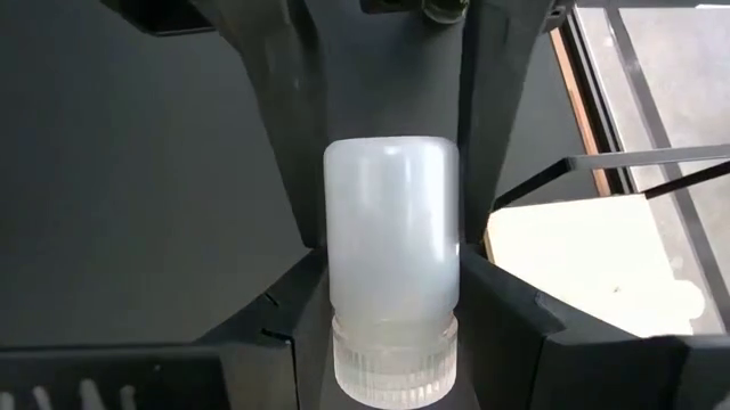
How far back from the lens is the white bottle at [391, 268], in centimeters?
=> 8.0 centimeters
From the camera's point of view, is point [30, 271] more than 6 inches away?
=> Yes
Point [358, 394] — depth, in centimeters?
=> 8.7 centimeters
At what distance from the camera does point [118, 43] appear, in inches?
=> 16.5 inches
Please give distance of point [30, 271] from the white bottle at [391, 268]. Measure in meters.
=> 0.417 meters
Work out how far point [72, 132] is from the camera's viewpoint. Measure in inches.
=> 15.1 inches
